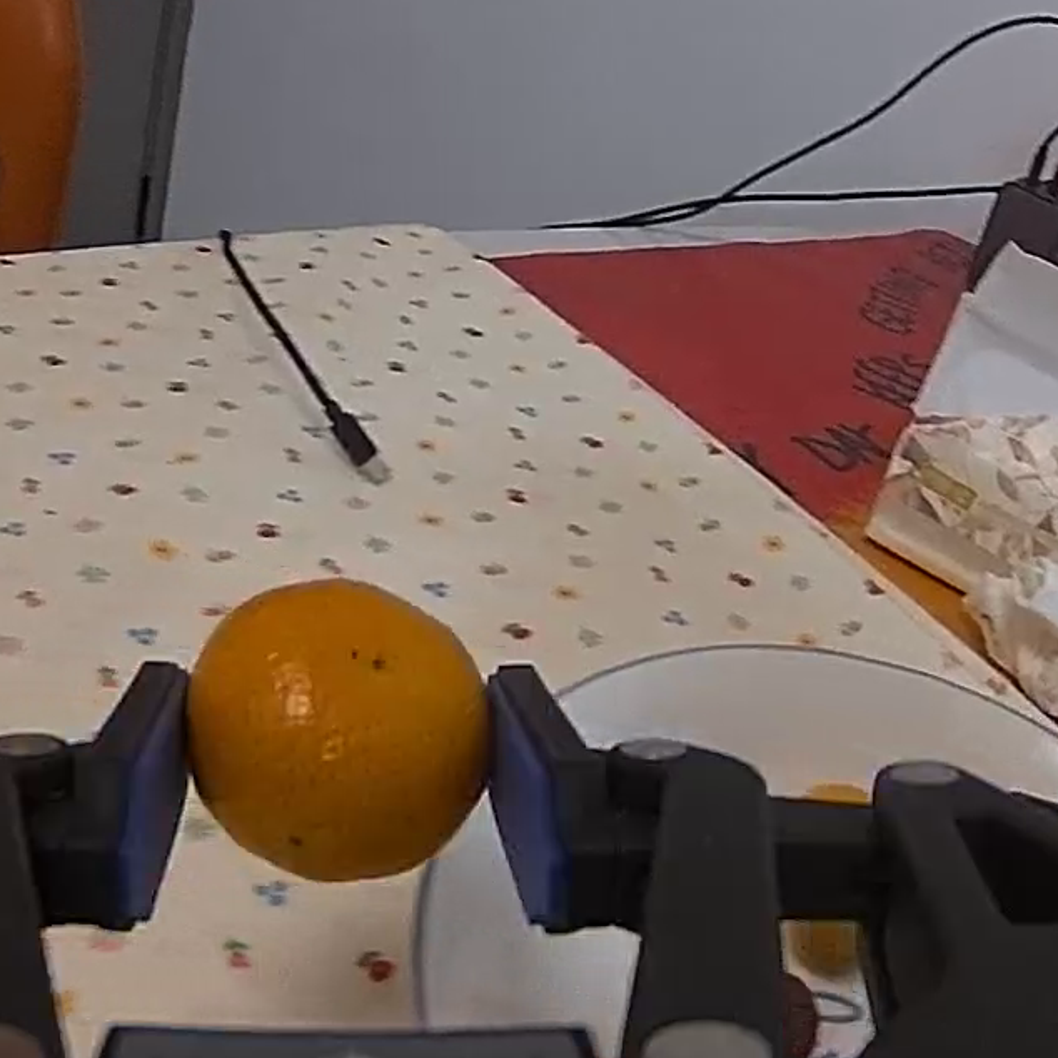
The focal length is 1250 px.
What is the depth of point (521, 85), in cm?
123.1
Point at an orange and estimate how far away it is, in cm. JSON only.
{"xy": [336, 703], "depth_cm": 13.1}
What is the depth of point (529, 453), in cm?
43.2
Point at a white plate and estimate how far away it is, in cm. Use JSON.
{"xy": [808, 718], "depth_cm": 28.2}
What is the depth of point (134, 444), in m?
0.394
